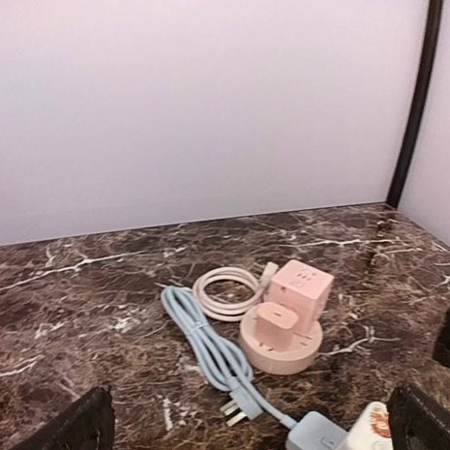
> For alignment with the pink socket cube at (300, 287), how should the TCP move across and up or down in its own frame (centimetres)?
5.4 right, 11.8 down
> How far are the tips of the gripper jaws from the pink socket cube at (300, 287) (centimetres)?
28.0
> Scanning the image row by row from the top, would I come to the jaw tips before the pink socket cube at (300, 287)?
no
